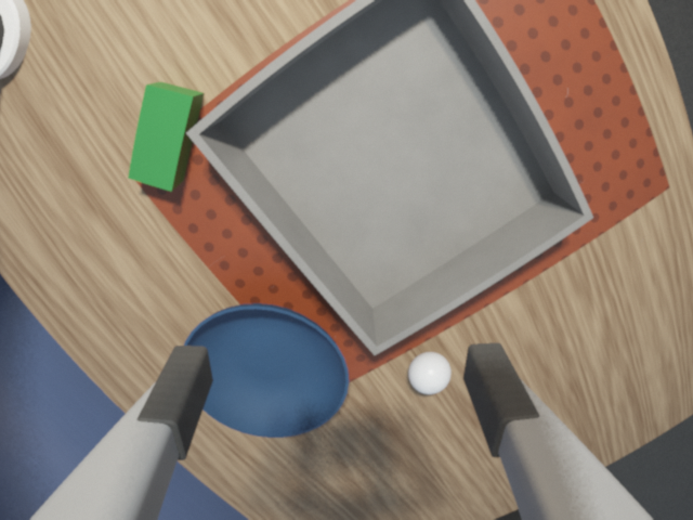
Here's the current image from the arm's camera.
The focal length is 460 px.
Of the bowl near (271,371) and the block near (164,134), the one nearer the lens is the block.
Comparing how far the spot at (79,373) and the spot at (629,23) are from the camera, the nearer is the spot at (629,23).
From where the picture was taken, the bin near (396,161) is about 38 cm away.
The Euclidean distance from the ball near (429,373) to the bowl near (271,371) measures 16 cm.
The distance from the bin near (396,161) to the block near (164,134) is 19 cm.
As the crow flies, the spot at (666,173) to the spot at (390,185) is 29 cm.
